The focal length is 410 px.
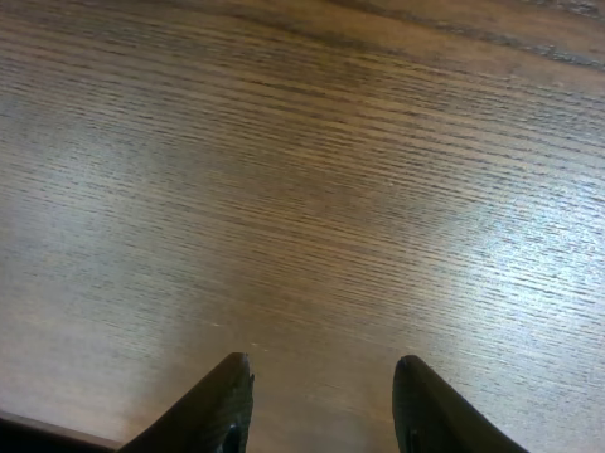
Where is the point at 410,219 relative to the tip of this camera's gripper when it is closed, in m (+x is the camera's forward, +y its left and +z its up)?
(0.040, -0.032, 0.037)

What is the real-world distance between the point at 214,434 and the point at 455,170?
9.6 centimetres

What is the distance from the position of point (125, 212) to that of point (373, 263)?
0.098 m

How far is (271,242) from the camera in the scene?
0.507 feet

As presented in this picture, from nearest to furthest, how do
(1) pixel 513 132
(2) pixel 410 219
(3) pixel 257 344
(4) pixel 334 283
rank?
(1) pixel 513 132, (2) pixel 410 219, (4) pixel 334 283, (3) pixel 257 344

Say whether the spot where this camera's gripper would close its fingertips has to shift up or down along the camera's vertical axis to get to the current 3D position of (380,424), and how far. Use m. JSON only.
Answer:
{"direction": "down", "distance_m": 0.070}

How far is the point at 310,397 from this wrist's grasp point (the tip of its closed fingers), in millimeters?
128

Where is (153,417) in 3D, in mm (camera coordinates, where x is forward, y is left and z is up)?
(264, 95, -122)

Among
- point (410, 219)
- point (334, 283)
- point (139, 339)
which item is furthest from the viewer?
point (139, 339)

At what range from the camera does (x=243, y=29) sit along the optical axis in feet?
0.368

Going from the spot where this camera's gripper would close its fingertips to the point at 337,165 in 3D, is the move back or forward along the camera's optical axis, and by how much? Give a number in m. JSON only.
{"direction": "forward", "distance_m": 0.035}

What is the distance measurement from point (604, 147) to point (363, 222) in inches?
2.86

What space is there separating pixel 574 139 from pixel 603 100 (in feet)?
0.038

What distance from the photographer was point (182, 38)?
11.8 cm

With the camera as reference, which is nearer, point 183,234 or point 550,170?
point 550,170

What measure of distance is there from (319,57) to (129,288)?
5.41 inches

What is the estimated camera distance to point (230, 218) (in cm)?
15.3

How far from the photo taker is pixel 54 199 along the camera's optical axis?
168 mm

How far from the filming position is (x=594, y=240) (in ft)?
0.409

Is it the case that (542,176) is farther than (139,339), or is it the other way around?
(139,339)

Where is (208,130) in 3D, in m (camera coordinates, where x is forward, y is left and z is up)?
(0.133, 0.030, 0.031)

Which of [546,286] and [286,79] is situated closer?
[286,79]

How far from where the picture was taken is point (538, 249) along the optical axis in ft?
0.429

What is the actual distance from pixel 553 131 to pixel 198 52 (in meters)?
0.103

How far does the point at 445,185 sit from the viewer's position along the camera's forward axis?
12.5 cm

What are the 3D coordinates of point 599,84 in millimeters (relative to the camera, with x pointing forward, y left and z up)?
(100, -76, 36)

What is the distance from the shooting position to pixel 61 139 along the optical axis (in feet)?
0.488
